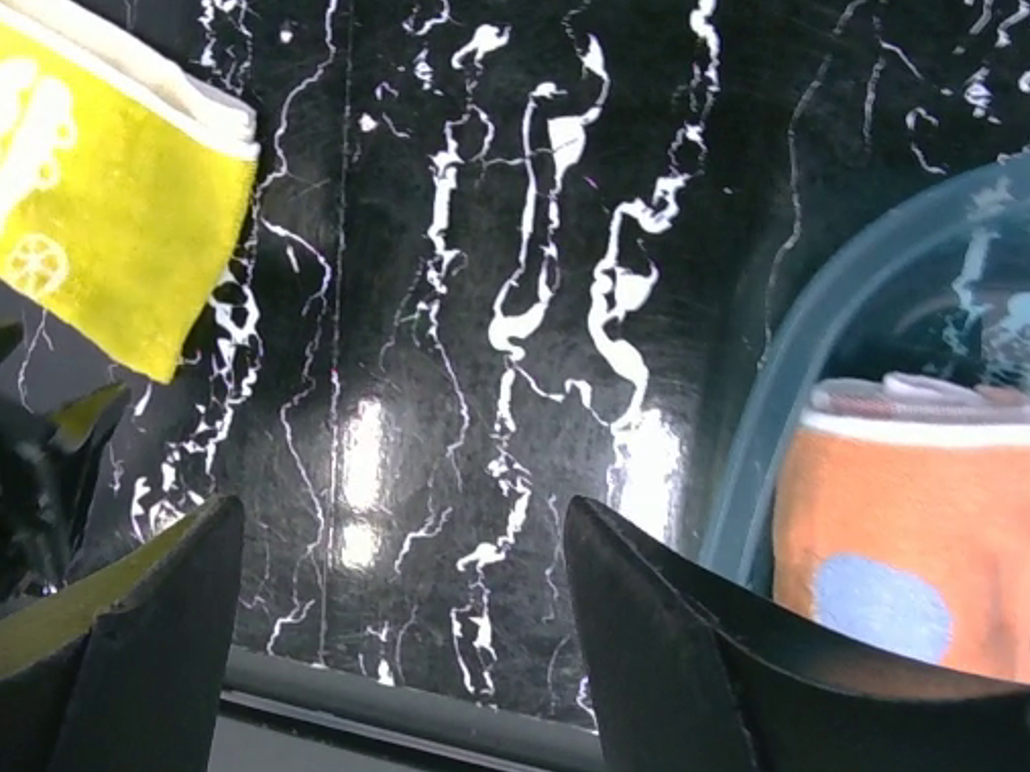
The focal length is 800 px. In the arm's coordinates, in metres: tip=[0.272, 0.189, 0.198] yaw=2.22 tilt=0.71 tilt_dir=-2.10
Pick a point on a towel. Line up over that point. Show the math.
Towel: at (917, 502)
Spot straight below the gripper: (551, 363)
Error right in the picture ~ 0.119 m
Error up in the picture ~ -0.028 m
Picture right, in the arm's axes = (cos(yaw), sin(yaw)) = (cos(2.22), sin(2.22)) = (-0.605, 0.797)
Picture up, in the arm's axes = (-sin(yaw), cos(yaw)) = (-0.797, -0.605)
Move = error right * picture right + error up * picture up = 0.119 * (-0.605, 0.797) + (-0.028) * (-0.797, -0.605) = (-0.050, 0.112) m
New position = tip + move = (0.272, 0.189) + (-0.050, 0.112) = (0.222, 0.301) m
Length of the move = sqrt((-0.050)**2 + 0.112**2) = 0.123 m
Lined up to begin with (within 0.02 m)? 0.123 >= 0.02, so no
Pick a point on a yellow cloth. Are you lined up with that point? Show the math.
Yellow cloth: at (39, 139)
Spot straight below the gripper: (551, 363)
Error right in the picture ~ -0.226 m
Error up in the picture ~ 0.094 m
Picture right, in the arm's axes = (cos(yaw), sin(yaw)) = (cos(2.22), sin(2.22)) = (-0.605, 0.797)
Picture up, in the arm's axes = (-sin(yaw), cos(yaw)) = (-0.797, -0.605)
Move = error right * picture right + error up * picture up = -0.226 * (-0.605, 0.797) + 0.094 * (-0.797, -0.605) = (0.062, -0.237) m
New position = tip + move = (0.272, 0.189) + (0.062, -0.237) = (0.334, -0.048) m
Length of the move = sqrt(0.062**2 + (-0.237)**2) = 0.245 m
Lined up (within 0.02 m)? 0.245 >= 0.02, so no
